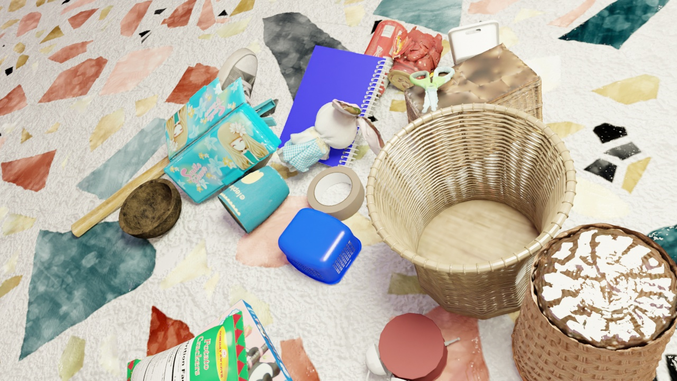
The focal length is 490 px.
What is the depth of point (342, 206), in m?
0.802
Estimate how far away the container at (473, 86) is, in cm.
77.1
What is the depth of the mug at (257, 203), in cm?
84.9
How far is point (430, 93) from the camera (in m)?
0.672
